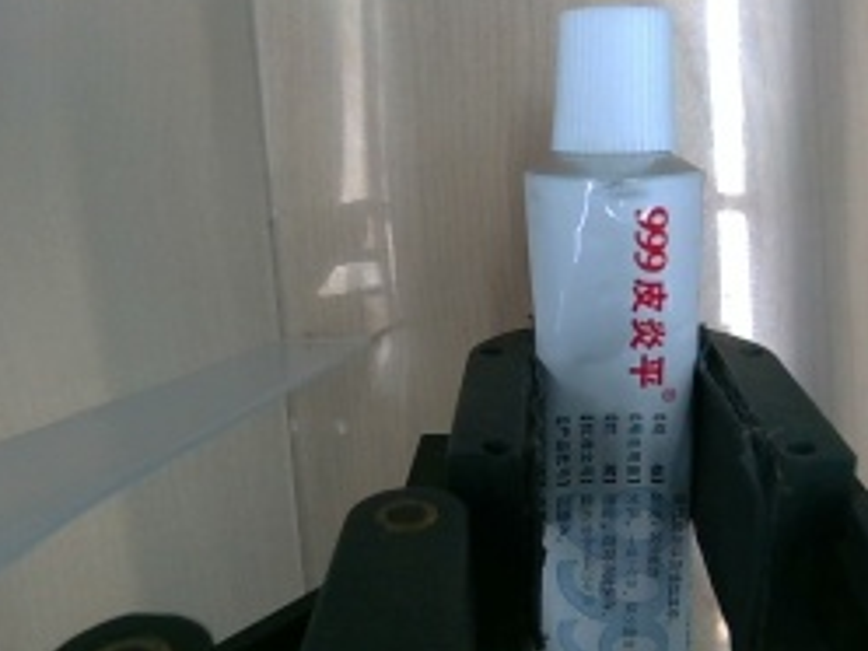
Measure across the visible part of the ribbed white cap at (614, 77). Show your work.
True size ≈ 1.6 cm
Edge pixels: (614, 8), (614, 152)
Size in pixels = 152 - 8 = 144 px
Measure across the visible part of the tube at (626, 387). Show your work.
True size ≈ 1.7 cm
Edge pixels: (548, 386), (692, 388)
Size in pixels = √((692 - 548)² + (388 - 386)²) = 144 px
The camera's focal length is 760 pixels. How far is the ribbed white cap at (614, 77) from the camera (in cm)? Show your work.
Distance = focal length · true size / size in pixels = 760 · 1.6 / 144 = 8.4 cm
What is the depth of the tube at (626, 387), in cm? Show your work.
Distance = focal length · true size / size in pixels = 760 · 1.7 / 144 = 9.0 cm
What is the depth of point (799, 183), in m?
0.127
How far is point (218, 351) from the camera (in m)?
0.131
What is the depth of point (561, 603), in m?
0.094
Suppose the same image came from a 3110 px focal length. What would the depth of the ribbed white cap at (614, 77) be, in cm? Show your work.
Distance = focal length · true size / size in pixels = 3110 · 1.6 / 144 = 34.6 cm
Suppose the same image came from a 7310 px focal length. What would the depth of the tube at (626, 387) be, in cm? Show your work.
Distance = focal length · true size / size in pixels = 7310 · 1.7 / 144 = 86.3 cm
